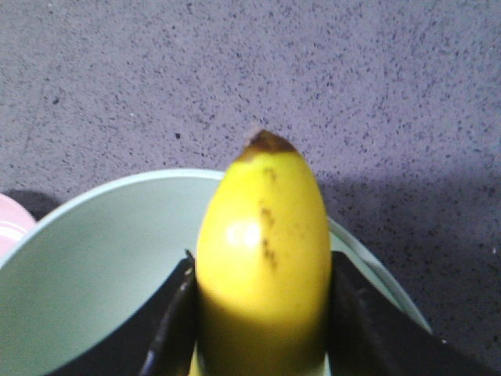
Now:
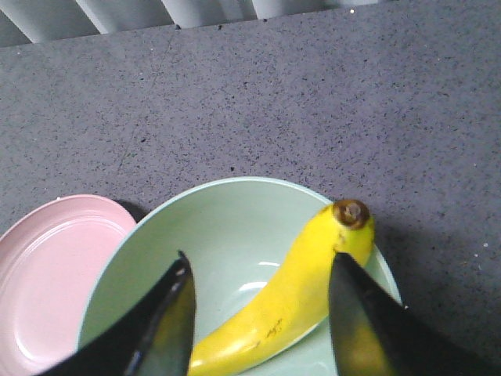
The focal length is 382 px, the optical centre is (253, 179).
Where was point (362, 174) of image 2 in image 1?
[364, 132]
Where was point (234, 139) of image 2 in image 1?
[178, 91]
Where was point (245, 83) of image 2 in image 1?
[189, 5]
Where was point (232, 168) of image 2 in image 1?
[177, 135]
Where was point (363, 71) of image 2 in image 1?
out of view
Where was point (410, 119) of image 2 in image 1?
[432, 40]
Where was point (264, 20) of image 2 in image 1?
out of view
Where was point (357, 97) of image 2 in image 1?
[350, 12]
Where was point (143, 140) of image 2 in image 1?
[56, 101]
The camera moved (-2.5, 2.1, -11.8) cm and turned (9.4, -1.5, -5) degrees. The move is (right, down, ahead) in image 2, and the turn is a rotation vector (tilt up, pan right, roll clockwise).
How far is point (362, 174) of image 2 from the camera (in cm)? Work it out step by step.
Same point in image 1: (364, 132)
Lens distortion: small
Without the rotation = (364, 132) rotated by (-9.4, 1.5, 5) degrees = (375, 205)
Disparity in y = 205 - 174 = 31 px
Pixels from centre = 205 - 179 = 26 px
Depth = (focal length * move down - pixels from centre * move ahead) / disparity = (382 * 2.1 - 26 * (-11.8)) / 31 = (802.2 - (-306.8)) / 31 = 1109 / 31 = 35.8 cm
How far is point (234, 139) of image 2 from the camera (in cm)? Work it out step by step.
Same point in image 1: (178, 91)
Lens distortion: small
Without the rotation = (178, 91) rotated by (-9.4, 1.5, 5) degrees = (195, 150)
Disparity in x = 195 - 234 = -39 px
Pixels from centre = 195 - 253 = -58 px
Depth = (focal length * move right - pixels from centre * move ahead) / disparity = (382 * (-2.5) - (-58) * (-11.8)) / (-39) = (-955 - 684.4) / (-39) = -1639.4 / (-39) = 42.0 cm
